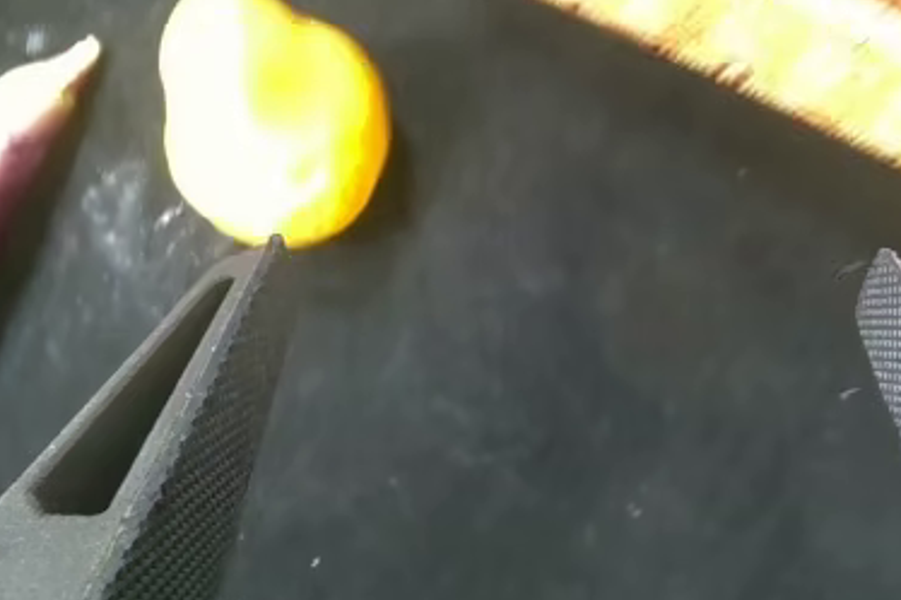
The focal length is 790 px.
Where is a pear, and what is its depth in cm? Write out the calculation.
Position in the image: (275, 112)
Endpoints: (165, 112), (389, 112)
Size in the image = 389 - 165 = 224 px
Real size ≈ 6.9 cm
Distance from the camera = focal length × real size / size in the image = 790 × 6.9 / 224 = 24.3 cm
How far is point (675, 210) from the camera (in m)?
0.262
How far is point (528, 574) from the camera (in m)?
0.255
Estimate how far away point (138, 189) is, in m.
0.301
